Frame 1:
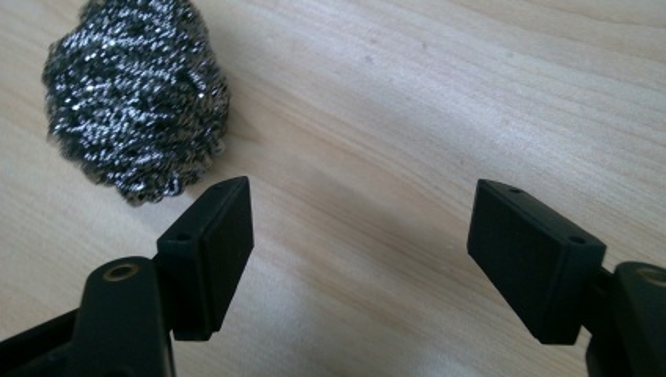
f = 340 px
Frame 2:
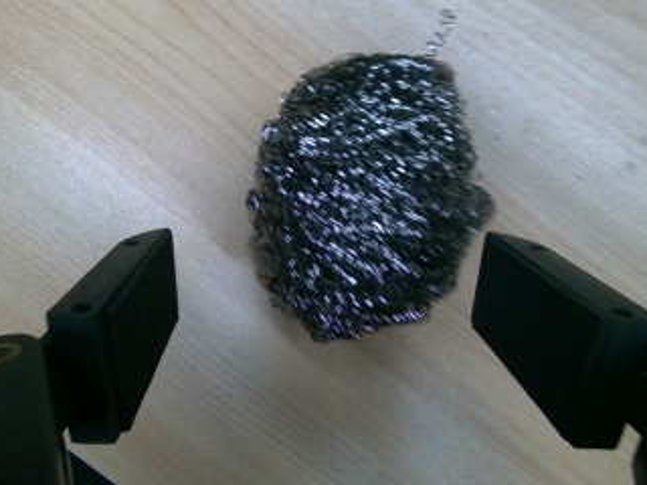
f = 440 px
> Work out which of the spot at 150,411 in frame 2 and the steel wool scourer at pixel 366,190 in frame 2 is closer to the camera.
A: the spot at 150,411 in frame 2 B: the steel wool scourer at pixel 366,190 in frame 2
B
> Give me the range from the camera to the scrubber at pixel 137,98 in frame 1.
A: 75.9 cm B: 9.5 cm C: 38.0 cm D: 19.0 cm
B
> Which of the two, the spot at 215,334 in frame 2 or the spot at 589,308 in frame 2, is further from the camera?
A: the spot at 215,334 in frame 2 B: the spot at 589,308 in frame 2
A
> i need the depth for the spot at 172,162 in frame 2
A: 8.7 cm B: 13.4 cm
B
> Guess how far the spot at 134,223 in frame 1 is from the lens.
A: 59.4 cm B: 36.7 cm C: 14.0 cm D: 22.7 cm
C
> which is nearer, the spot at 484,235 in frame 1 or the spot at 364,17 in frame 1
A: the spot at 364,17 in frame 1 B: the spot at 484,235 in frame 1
B
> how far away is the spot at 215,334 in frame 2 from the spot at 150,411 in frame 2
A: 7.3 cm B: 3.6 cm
B
